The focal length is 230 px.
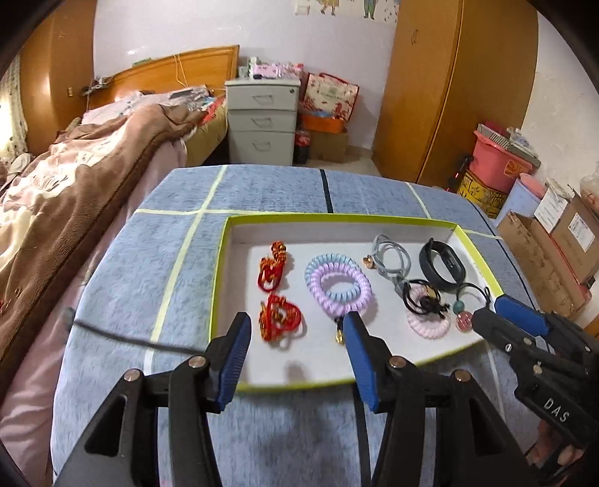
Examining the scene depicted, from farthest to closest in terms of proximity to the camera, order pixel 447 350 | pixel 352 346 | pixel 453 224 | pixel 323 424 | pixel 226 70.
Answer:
1. pixel 226 70
2. pixel 453 224
3. pixel 447 350
4. pixel 323 424
5. pixel 352 346

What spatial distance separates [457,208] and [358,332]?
1.198ft

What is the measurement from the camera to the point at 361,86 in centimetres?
126.0

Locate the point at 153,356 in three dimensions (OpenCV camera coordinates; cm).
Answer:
(-10.9, 7.5, 14.0)

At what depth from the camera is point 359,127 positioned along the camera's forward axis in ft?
4.95

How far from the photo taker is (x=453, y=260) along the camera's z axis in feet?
0.72

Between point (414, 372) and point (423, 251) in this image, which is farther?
point (423, 251)

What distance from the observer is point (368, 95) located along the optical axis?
130.6 cm

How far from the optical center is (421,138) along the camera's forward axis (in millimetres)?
874

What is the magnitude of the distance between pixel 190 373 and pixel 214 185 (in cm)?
28.2

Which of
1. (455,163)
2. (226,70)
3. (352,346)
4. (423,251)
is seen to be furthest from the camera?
(226,70)

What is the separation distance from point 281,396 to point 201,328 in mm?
79

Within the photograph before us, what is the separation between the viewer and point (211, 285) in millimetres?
192

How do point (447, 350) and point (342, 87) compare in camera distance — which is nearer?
point (447, 350)

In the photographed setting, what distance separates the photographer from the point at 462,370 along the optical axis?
6.3cm

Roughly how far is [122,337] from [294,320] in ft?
0.48

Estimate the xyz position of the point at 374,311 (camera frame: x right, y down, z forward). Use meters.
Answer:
(0.068, 0.046, 0.187)

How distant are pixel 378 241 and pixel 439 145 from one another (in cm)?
94.3

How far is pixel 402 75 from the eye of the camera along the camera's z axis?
3.107ft

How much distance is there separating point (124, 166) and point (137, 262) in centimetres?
48.4

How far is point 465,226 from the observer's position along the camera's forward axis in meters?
0.29

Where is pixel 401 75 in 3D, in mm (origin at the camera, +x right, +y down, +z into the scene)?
(641, -1110, 960)

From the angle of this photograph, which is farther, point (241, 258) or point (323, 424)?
point (241, 258)
